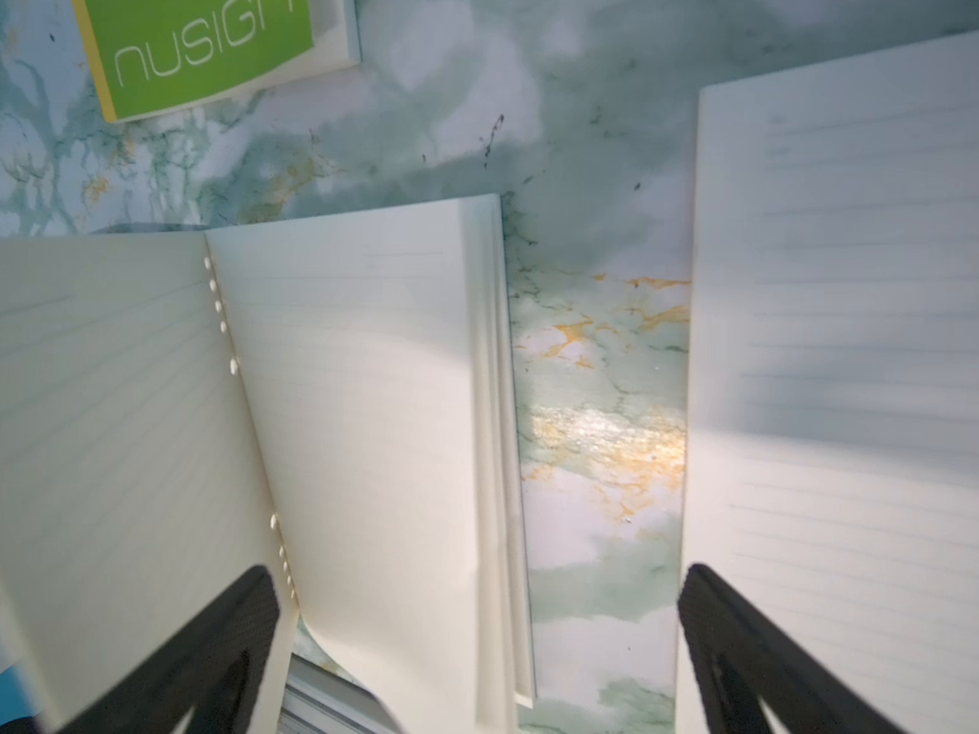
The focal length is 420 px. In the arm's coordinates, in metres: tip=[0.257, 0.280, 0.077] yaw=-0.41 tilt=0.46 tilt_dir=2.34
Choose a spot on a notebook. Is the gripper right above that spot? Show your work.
Notebook: pixel (867, 463)
Where the gripper would land: (540, 449)
Gap right in the image ≈ 0.087 m
Gap up in the image ≈ 0.017 m, after correcting for the viewing angle (in raw pixels, the point is below the landing spot)
Image right, in the arm's axes = (cos(yaw), sin(yaw)) = (cos(-0.41), sin(-0.41)) = (0.917, -0.399)
Image up, in the arm's axes = (-sin(yaw), cos(yaw)) = (0.399, 0.917)
Move = gap right * image right + gap up * image up = 0.087 * (0.917, -0.399) + 0.017 * (0.399, 0.917) = (0.087, -0.019) m
Goal = tip + move = (0.257, 0.280) + (0.087, -0.019) = (0.344, 0.261) m
Length of the move = sqrt(0.087^2 + (-0.019)^2) = 0.089 m
Lined up (within 0.02 m)? 0.089 >= 0.02, so no
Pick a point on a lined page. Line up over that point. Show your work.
Lined page: pixel (56, 348)
Where the gripper would land: (540, 449)
Gap right in the image ≈ -0.111 m
Gap up in the image ≈ 0.044 m
Image right, in the arm's axes = (cos(yaw), sin(yaw)) = (cos(-0.41), sin(-0.41)) = (0.917, -0.399)
Image up, in the arm's axes = (-sin(yaw), cos(yaw)) = (0.399, 0.917)
Move = gap right * image right + gap up * image up = -0.111 * (0.917, -0.399) + 0.044 * (0.399, 0.917) = (-0.084, 0.085) m
Goal = tip + move = (0.257, 0.280) + (-0.084, 0.085) = (0.173, 0.365) m
Length of the move = sqrt((-0.084)^2 + 0.085^2) = 0.120 m
Lined up before moving (within 0.02 m)? 0.120 >= 0.02, so no
